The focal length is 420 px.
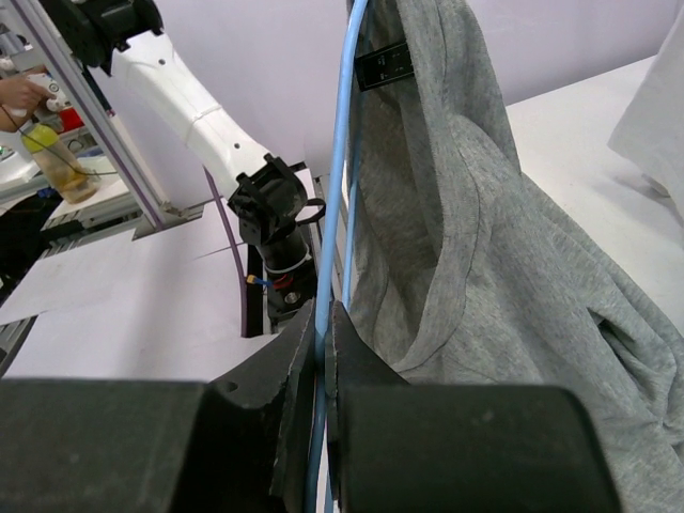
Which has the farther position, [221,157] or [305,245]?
[305,245]

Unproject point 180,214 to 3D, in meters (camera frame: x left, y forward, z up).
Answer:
(0.323, 0.830, 0.097)

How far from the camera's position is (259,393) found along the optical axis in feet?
0.225

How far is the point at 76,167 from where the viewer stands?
980 millimetres

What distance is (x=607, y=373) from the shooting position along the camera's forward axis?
9.13 inches

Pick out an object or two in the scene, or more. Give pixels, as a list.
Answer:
- wire (340, 160)

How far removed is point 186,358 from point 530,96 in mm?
786

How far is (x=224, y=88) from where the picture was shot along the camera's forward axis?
28.80 inches

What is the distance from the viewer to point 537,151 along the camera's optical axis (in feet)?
2.114

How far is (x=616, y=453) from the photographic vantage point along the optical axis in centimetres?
25.8

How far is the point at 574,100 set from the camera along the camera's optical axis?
0.734 m

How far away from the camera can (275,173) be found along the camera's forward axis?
1.612 ft

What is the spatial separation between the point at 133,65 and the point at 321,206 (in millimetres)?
282

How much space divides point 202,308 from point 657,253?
1.797 feet

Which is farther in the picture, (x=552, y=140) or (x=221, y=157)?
(x=552, y=140)

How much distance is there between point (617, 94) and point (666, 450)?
0.656 m

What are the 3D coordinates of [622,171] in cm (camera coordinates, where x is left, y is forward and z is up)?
(-36.8, 54.3, 12.0)

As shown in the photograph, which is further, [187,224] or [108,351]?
[187,224]
